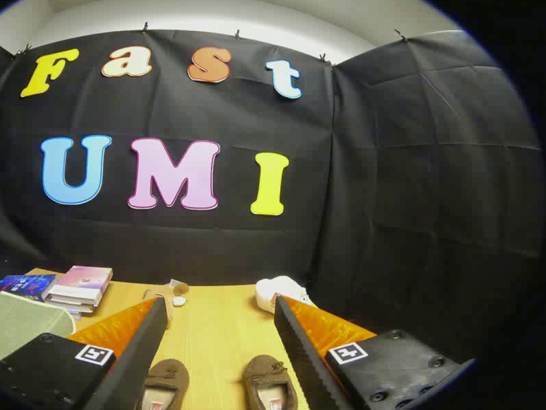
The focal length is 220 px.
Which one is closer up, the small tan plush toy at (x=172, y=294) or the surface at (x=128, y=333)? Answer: the surface at (x=128, y=333)
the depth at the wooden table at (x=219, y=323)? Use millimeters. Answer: 539 millimeters
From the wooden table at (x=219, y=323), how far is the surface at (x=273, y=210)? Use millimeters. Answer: 623 millimeters
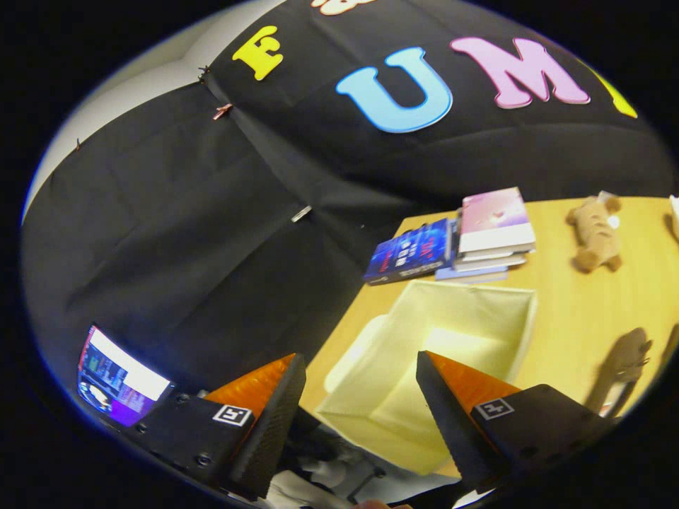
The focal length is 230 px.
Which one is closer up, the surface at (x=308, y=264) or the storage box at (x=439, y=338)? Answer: the storage box at (x=439, y=338)
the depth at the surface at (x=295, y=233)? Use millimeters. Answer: 986 millimeters
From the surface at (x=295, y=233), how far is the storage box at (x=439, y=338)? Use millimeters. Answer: 766 millimeters
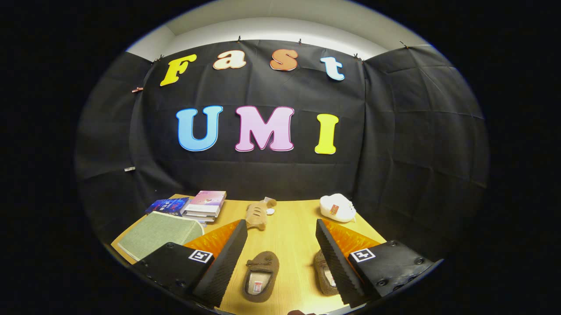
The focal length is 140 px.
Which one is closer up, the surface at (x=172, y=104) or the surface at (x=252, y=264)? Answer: the surface at (x=252, y=264)
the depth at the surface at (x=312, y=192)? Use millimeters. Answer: 997 millimeters
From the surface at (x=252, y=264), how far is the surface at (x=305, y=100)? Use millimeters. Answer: 998 millimeters
